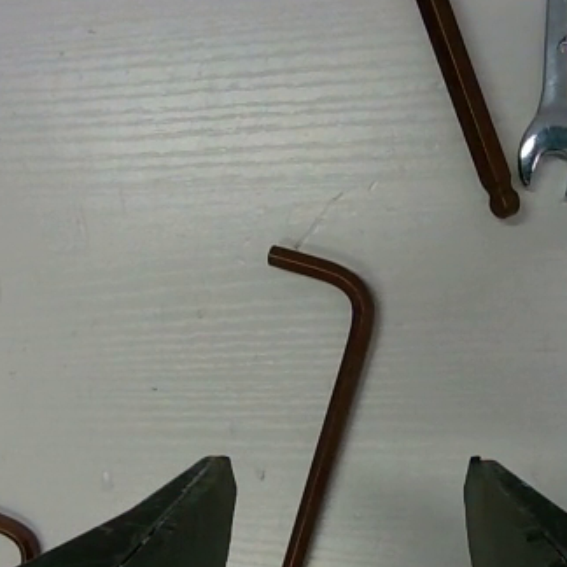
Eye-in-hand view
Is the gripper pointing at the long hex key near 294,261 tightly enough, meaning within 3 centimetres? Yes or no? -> Yes.
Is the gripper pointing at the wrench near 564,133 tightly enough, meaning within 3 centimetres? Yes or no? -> No.
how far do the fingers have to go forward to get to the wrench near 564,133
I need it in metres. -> Approx. 0.079 metres.
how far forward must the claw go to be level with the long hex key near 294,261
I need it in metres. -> Approx. 0.068 metres.
